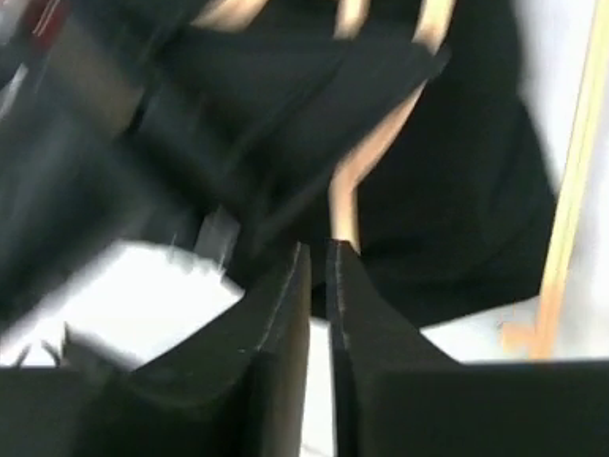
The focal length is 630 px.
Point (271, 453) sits 6 centimetres from the camera.
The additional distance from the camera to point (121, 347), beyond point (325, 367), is 53 centimetres.
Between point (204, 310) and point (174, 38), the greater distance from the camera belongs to point (204, 310).
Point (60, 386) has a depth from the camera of 3 centimetres.
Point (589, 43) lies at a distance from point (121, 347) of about 50 centimetres.
